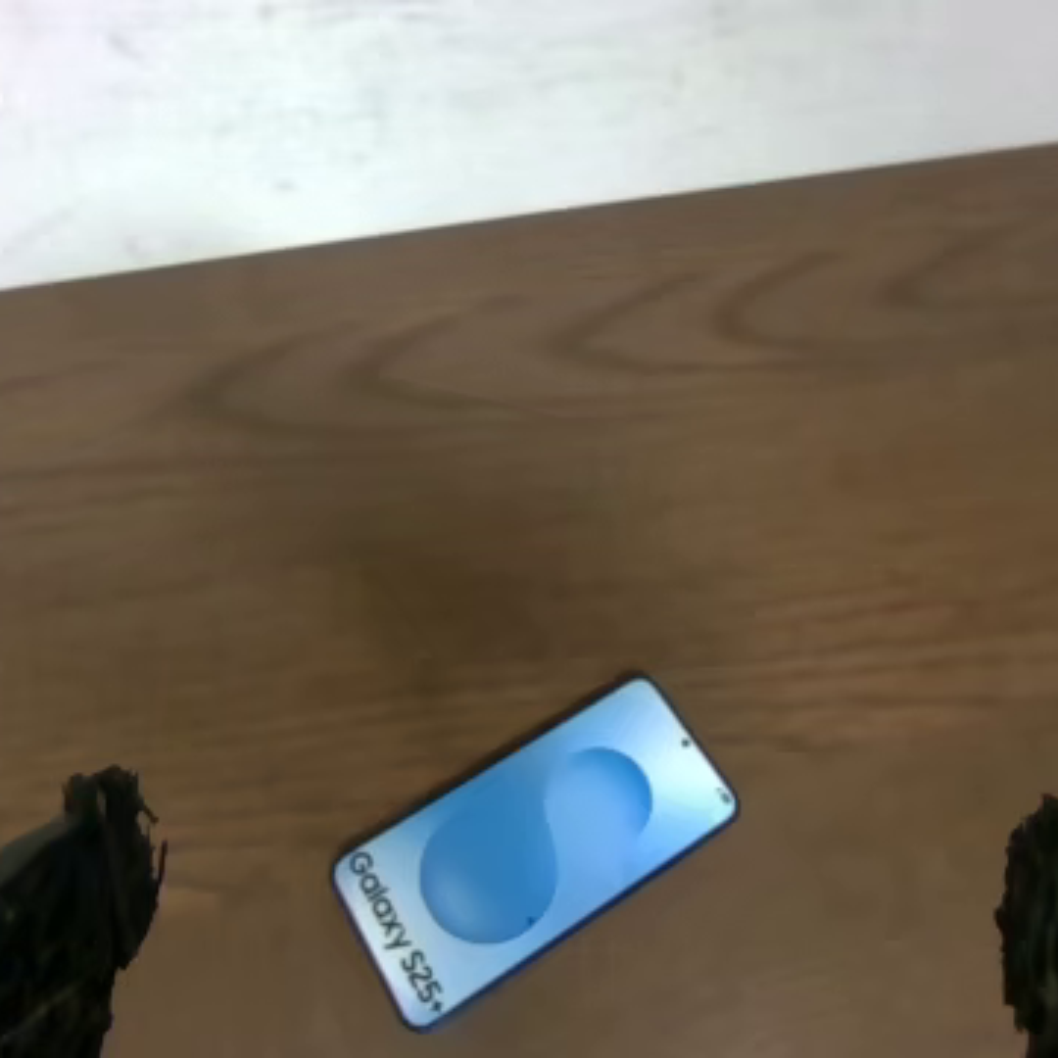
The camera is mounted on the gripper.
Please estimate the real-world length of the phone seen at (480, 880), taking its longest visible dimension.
15.6 centimetres
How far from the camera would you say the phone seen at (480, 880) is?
37.9 centimetres
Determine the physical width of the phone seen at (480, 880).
7.1 centimetres
